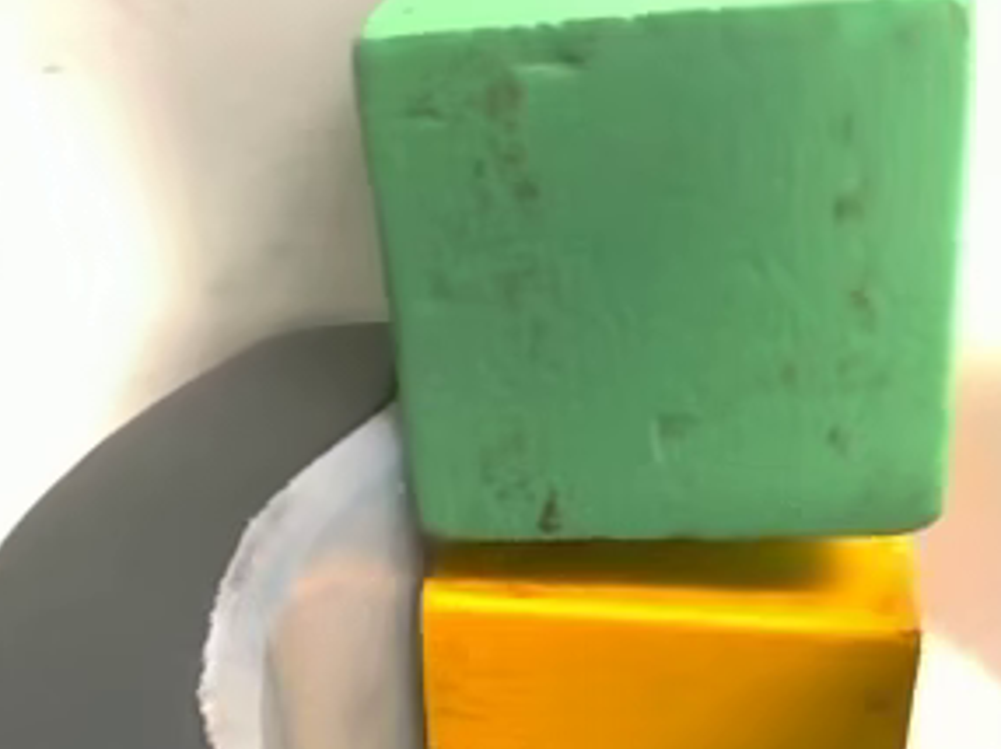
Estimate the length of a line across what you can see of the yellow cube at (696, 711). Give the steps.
Actual span: about 3.7 cm
Opposite edges: (425, 715), (911, 708)
Apparent span = sqrt((911 - 425)^2 + (715 - 708)^2) = 486 px
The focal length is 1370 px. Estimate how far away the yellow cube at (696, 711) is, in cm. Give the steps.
Distance = focal length * actual span / apparent span = 1370 * 3.7 / 486 = 10.4 cm
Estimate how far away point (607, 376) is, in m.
0.09
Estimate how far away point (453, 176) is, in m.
0.09
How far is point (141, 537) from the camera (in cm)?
9.2
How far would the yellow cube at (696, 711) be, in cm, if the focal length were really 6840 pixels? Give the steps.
Distance = focal length * actual span / apparent span = 6840 * 3.7 / 486 = 52.1 cm
